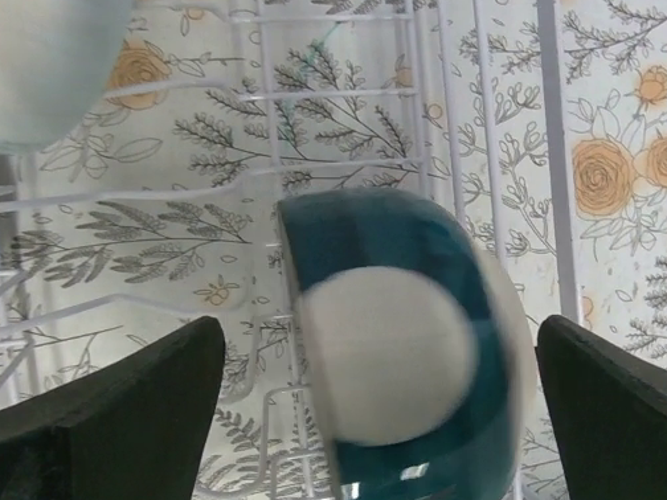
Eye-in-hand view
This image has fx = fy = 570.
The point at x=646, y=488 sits 8.4 cm from the camera.
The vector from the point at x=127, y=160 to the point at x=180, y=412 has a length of 16.1 cm.
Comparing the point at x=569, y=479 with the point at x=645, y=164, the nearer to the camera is the point at x=569, y=479.
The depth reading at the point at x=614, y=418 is 9.6 cm.
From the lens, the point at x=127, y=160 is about 25.4 cm away.
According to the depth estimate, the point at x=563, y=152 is 27.3 cm from the camera.
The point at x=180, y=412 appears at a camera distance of 12.2 cm.
